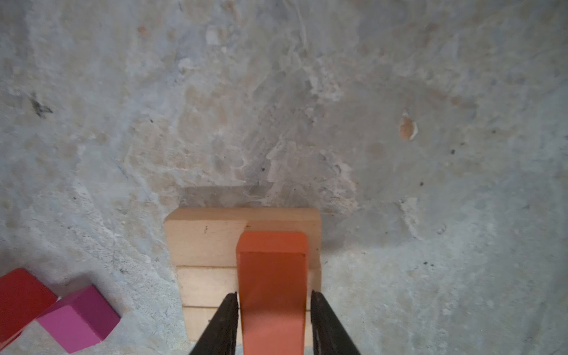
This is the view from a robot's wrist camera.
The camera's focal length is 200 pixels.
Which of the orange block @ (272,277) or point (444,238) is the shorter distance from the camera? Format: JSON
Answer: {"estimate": "orange block @ (272,277)"}
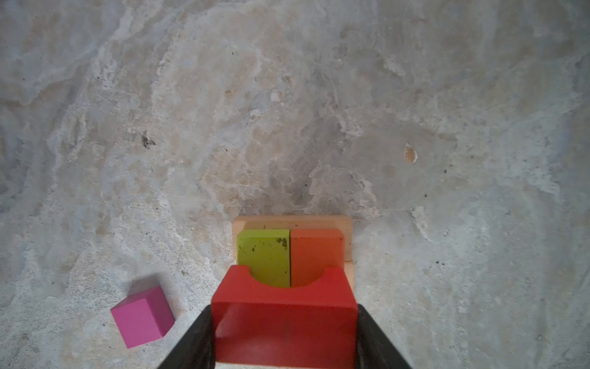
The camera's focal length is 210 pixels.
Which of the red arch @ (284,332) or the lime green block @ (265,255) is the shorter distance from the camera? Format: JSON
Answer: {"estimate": "red arch"}
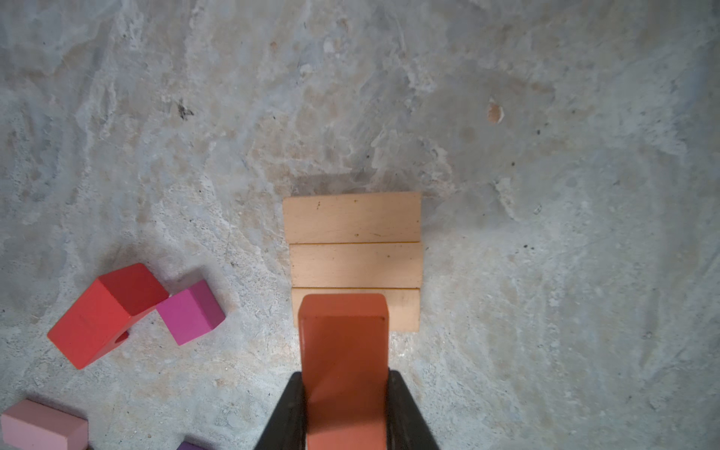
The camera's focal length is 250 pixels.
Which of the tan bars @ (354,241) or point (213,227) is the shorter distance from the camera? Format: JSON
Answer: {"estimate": "tan bars @ (354,241)"}
